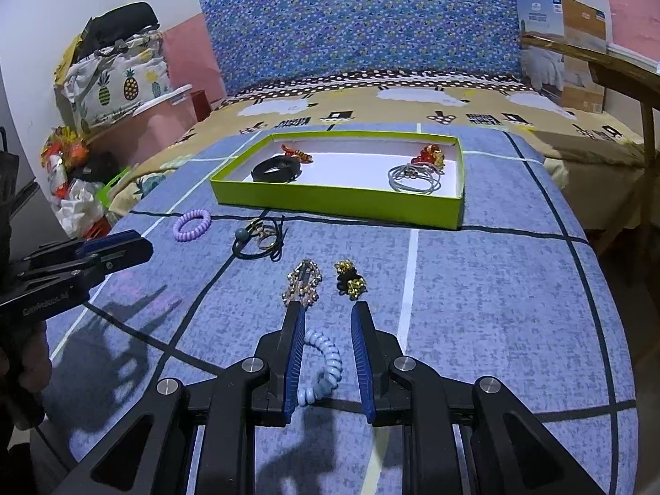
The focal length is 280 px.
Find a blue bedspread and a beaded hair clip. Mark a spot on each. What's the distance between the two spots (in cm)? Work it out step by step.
Blue bedspread: at (488, 290), depth ≈ 17.7 cm
Beaded hair clip: at (304, 283), depth ≈ 21.2 cm
Offset in the image plane ≈ 13.4 cm
Depth offset = 21.2 - 17.7 = 3.5 cm
Straight-line distance = √(offset in the image plane² + depth offset²) = √(13.4² + 3.5²) = 13.8 cm
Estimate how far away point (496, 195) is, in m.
0.258
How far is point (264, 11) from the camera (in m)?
1.092
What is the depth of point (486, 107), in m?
0.739
